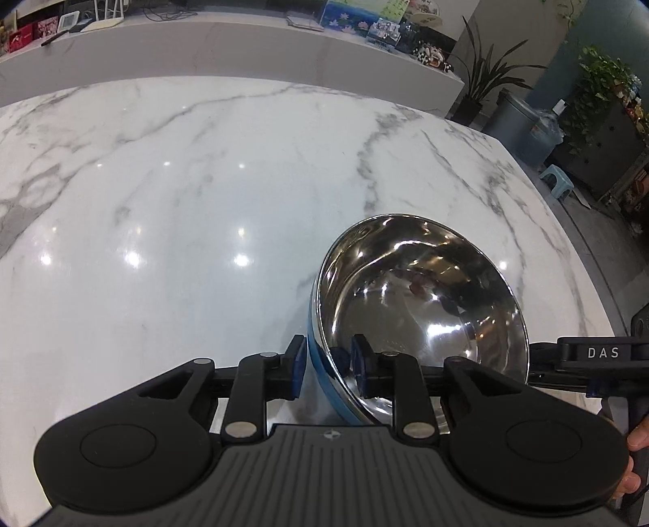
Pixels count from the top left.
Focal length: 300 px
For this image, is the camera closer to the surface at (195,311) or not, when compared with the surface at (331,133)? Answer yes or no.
yes
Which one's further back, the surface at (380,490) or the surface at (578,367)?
surface at (578,367)
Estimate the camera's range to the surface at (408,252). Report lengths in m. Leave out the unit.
0.202
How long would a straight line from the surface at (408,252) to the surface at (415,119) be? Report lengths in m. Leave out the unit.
0.348
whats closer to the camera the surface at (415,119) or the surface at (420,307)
surface at (420,307)
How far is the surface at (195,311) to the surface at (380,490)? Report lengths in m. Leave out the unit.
0.163
